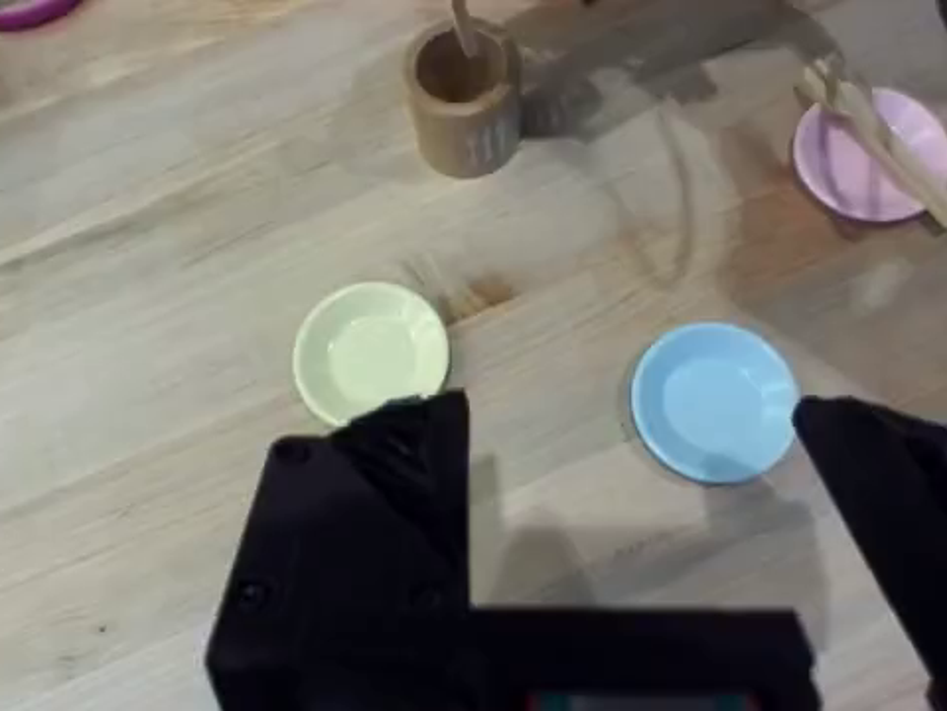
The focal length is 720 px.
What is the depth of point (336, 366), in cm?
37.0
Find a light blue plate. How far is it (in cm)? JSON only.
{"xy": [711, 403], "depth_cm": 35.1}
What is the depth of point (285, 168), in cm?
40.9
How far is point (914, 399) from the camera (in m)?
0.350
